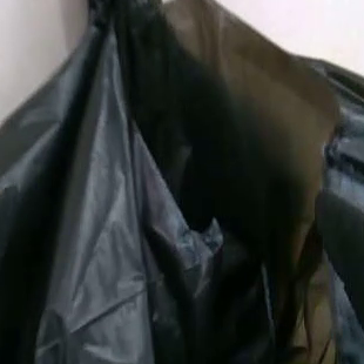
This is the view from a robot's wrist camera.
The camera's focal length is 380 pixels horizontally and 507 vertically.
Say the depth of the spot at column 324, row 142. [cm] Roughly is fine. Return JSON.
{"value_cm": 20}

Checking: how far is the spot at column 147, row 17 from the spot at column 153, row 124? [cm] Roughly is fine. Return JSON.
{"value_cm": 5}

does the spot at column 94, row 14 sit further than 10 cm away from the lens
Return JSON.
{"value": true}

